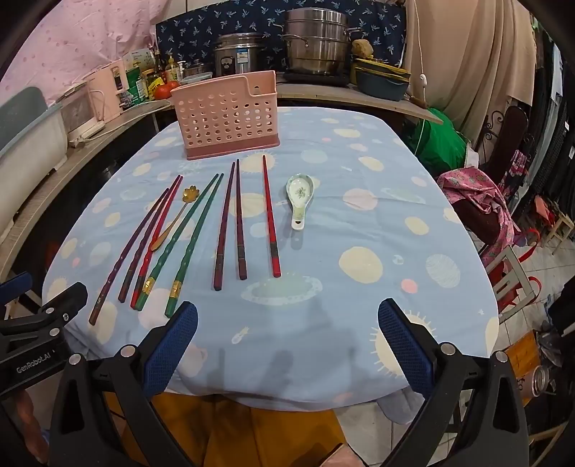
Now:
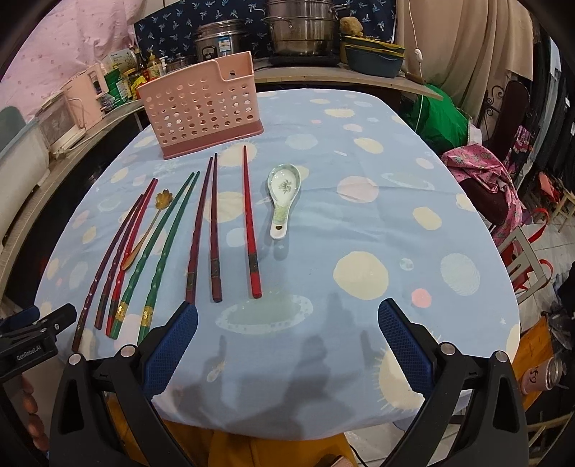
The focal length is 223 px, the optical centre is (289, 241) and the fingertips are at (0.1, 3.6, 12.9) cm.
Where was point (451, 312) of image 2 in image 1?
[435, 300]
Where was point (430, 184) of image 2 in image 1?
[422, 199]
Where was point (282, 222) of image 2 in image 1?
[300, 218]
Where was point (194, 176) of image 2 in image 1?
[218, 177]
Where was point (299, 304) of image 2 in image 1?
[311, 283]
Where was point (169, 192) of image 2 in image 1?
[196, 188]
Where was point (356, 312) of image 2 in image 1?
[356, 292]
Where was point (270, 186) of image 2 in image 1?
[288, 191]
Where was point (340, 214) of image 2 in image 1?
[345, 218]
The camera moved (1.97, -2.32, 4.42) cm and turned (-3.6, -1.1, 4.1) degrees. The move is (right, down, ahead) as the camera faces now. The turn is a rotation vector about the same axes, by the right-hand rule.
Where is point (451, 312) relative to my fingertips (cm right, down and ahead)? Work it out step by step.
Match in image 1: (435, 300)
Lens distortion: too large to triangulate
Estimated depth ≈ 14.7 cm
Right of the camera ≈ 14.0 cm
Down from the camera ≈ 6.1 cm
From the fingertips = (right, down, depth) - fingertips = (14.0, 6.1, 14.7) - (0.1, 3.6, 12.9) = (13.9, 2.5, 1.8) cm
Between the fingers? no
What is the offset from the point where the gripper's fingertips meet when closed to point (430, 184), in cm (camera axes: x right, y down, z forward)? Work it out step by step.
Match in image 1: (422, 199)
Lens distortion: too large to triangulate
Estimated depth ≈ 24.4 cm
Right of the camera ≈ 18.6 cm
Down from the camera ≈ -7.5 cm
From the fingertips = (right, down, depth) - fingertips = (18.6, -7.5, 24.4) - (0.1, 3.6, 12.9) = (18.5, -11.1, 11.5) cm
Between the fingers? no
